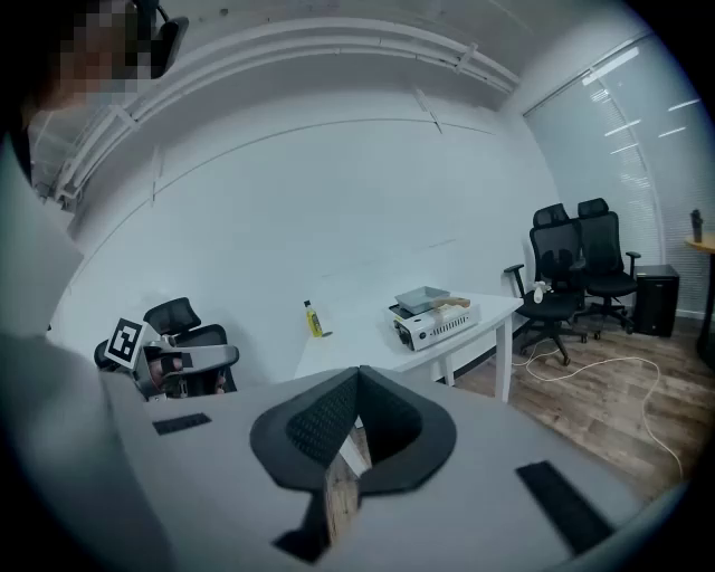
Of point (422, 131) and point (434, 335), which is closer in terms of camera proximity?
point (434, 335)

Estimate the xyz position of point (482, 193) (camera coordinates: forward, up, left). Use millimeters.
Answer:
(1205, 808, -1084)

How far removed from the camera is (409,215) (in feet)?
3.573

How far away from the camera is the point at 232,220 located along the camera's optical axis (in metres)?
0.896

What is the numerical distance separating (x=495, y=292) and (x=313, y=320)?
1.477 metres

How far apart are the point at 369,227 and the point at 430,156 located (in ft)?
2.766

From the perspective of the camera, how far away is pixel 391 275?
3.527 feet

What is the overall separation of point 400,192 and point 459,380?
1513 mm

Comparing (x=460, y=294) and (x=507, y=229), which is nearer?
(x=460, y=294)

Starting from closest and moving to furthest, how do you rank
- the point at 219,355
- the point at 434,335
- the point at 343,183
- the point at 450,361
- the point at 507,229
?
the point at 219,355 < the point at 434,335 < the point at 343,183 < the point at 450,361 < the point at 507,229

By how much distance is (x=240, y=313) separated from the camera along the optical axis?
3.033 ft

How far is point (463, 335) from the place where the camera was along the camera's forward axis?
0.479 m

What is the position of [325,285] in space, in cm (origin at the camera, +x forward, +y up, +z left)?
(100.9, -0.5, 20.7)

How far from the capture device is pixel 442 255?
113.7 centimetres

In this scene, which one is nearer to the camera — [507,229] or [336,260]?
[336,260]

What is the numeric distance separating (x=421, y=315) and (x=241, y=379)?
1210 millimetres

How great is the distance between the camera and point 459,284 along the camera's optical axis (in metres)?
1.168

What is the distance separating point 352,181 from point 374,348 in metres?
1.014

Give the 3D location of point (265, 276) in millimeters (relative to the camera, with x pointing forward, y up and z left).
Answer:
(946, 49, 573)

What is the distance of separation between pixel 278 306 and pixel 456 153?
1.886 m

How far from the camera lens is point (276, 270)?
957 millimetres

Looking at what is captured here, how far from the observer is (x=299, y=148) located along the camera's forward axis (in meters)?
0.952

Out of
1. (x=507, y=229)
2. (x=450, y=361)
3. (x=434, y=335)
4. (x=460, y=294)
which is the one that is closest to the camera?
(x=434, y=335)
